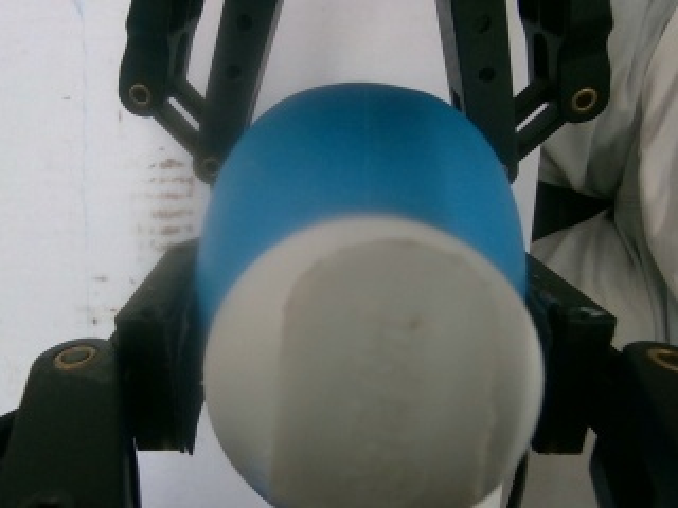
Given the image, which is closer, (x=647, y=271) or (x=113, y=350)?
(x=113, y=350)

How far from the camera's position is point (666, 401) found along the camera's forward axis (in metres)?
0.07

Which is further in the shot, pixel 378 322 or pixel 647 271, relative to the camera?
pixel 647 271

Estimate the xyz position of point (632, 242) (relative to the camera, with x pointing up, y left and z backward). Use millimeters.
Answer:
(11, -267, -446)

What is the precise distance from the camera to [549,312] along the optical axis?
0.257ft

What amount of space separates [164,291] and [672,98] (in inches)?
17.73

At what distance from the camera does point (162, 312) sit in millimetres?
72

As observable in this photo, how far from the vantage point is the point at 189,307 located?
0.08m

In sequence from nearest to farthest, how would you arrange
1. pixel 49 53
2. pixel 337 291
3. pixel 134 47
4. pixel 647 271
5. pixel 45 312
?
pixel 337 291 < pixel 134 47 < pixel 49 53 < pixel 45 312 < pixel 647 271

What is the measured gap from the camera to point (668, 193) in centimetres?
39.1

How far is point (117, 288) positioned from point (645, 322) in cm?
44.1

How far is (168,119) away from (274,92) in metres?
0.20

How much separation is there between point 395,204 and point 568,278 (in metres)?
0.45

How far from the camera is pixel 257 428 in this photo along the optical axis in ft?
0.21

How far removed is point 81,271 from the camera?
1.010 ft

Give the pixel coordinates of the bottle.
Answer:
[365,276]

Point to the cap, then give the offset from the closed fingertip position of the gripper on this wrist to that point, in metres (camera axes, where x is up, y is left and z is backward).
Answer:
(378, 358), offset (-0.007, -0.006, 0.050)

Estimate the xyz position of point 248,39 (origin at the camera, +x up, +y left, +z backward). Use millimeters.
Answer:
(39, 17, -83)

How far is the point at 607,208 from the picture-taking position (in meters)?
0.50
